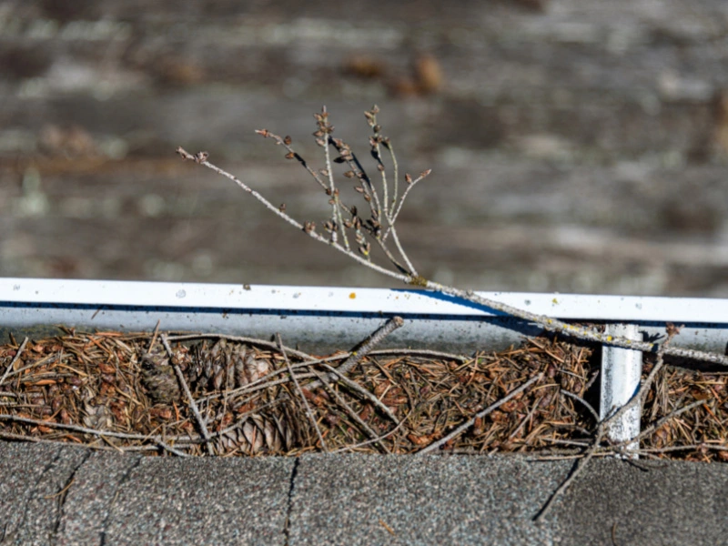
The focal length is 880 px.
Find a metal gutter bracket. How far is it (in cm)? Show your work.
Pixel: (621, 386)
Opposite edges: (621, 324), (631, 458)
Apparent size = √((631 - 621)² + (458 - 324)²) = 134 px
Real size ≈ 10.2 cm
Depth = focal length · real size / apparent size = 880 · 10.2 / 134 = 67.0 cm
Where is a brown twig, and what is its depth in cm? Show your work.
Pixel: (479, 416)
Opposite edges: (418, 454), (542, 374)
Apparent size = √((542 - 418)² + (454 - 374)²) = 148 px
Real size ≈ 11.3 cm
Depth = focal length · real size / apparent size = 880 · 11.3 / 148 = 67.2 cm
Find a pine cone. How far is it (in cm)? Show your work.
Pixel: (226, 366)
Opposite edges: (192, 367), (267, 366)
Apparent size = √((267 - 192)² + (367 - 366)²) = 75 px
Real size ≈ 6.0 cm
Depth = focal length · real size / apparent size = 880 · 6.0 / 75 = 70.4 cm
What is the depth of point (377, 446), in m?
0.682
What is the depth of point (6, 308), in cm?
69.0
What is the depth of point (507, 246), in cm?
88.5
